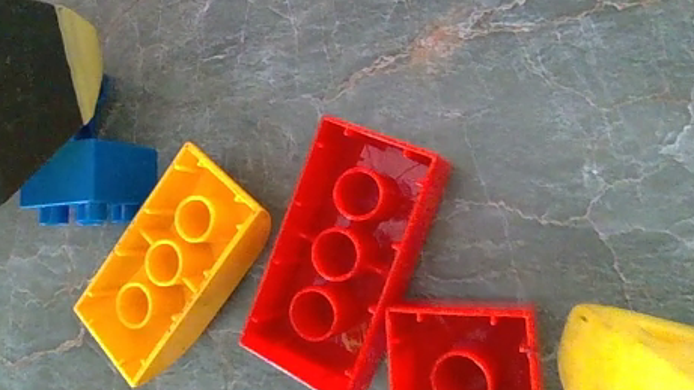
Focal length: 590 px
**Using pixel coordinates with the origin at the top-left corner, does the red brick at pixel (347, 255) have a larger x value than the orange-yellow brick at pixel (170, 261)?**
yes

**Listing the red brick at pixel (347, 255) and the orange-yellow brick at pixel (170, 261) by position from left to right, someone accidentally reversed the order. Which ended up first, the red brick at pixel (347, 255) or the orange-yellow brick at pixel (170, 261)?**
the red brick

